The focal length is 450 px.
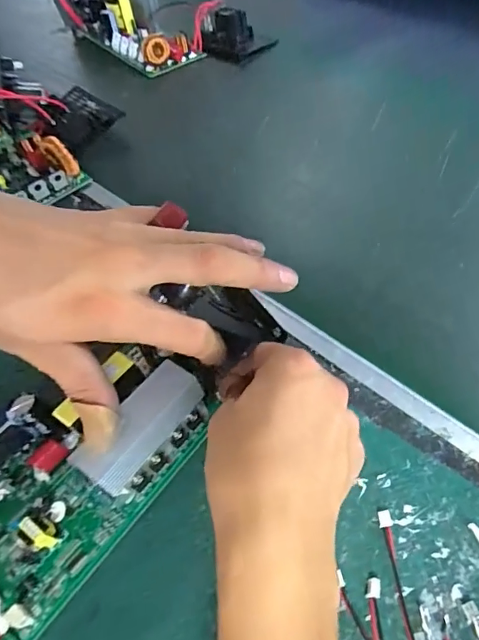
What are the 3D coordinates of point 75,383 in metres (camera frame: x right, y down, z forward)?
(-0.075, 0.031, 0.236)

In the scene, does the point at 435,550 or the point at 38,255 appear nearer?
the point at 38,255

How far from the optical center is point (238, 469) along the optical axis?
0.188 meters

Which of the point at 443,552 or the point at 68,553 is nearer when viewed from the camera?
the point at 443,552

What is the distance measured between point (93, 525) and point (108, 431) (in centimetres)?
7.4

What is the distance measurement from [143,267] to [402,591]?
0.210 metres

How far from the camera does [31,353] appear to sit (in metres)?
0.226

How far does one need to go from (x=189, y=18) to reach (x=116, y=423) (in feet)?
2.222

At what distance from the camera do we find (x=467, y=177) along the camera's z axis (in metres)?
0.756

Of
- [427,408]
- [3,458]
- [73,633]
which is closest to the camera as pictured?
[73,633]

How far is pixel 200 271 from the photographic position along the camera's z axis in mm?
226

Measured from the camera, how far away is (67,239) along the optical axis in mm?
209

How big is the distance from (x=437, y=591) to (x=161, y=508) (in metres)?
0.159

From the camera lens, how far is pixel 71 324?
0.702 ft

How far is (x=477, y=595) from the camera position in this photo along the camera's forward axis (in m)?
0.212

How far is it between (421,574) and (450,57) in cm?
80.4

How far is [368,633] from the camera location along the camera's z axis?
0.702 ft

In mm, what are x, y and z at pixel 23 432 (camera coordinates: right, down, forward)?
(-127, 70, 306)

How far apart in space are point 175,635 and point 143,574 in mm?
35

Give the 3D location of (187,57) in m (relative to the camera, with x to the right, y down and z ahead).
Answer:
(-0.064, -0.366, 0.649)

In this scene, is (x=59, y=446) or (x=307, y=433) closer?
(x=307, y=433)

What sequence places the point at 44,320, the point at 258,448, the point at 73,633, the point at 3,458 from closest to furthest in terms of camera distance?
the point at 258,448 < the point at 44,320 < the point at 73,633 < the point at 3,458

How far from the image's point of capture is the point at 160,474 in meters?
0.281
